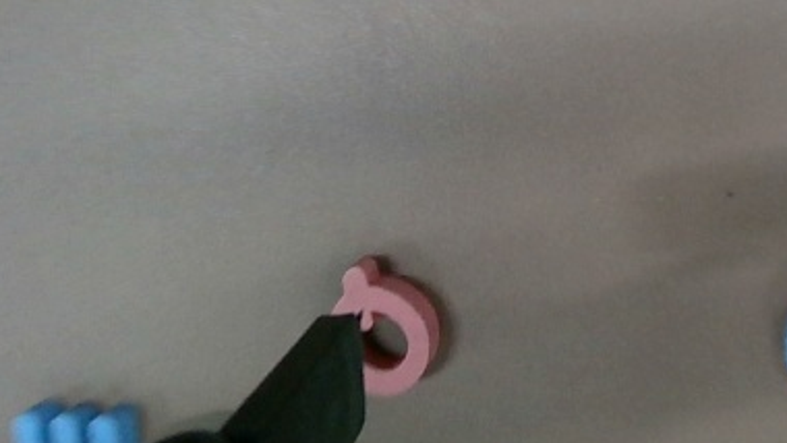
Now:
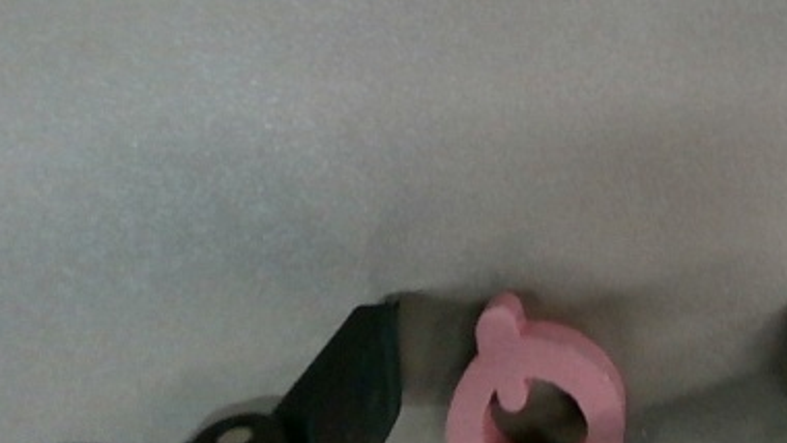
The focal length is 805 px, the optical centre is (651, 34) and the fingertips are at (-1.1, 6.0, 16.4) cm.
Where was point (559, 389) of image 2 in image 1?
[399, 319]
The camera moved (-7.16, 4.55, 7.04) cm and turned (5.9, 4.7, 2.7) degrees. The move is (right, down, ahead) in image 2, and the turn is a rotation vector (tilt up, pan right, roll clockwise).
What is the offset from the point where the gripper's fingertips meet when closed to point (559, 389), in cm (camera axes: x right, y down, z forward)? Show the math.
Match in image 1: (399, 319)
Lens distortion: small
With the camera's turn undone = (399, 319) rotated by (-5.9, -4.7, -2.7) degrees = (328, 441)
Shift in x = 328 - 559 = -231 px
Pixels from centre = 328 - 651 = -323 px
Depth = (focal length * move right - pixels from centre * move ahead) / shift = (805 * (-7.16) - (-323) * 7.04) / (-231) = (-5763.8 - (-2273.92)) / (-231) = -3489.88 / (-231) = 15.1 cm
Right of the camera = (x - centre x) * depth / focal length = (559 - 651) * 15.1 / 805 = -1.7 cm
Down from the camera = (y - centre y) * depth / focal length = (389 - 34) * 15.1 / 805 = 6.7 cm
Offset = (right, down, depth) - fingertips = (-1.7, 6.7, 15.1) - (-1.1, 6.0, 16.4) = (-0.6, 0.7, -1.3) cm
Would closing now pinch that exact spot? yes
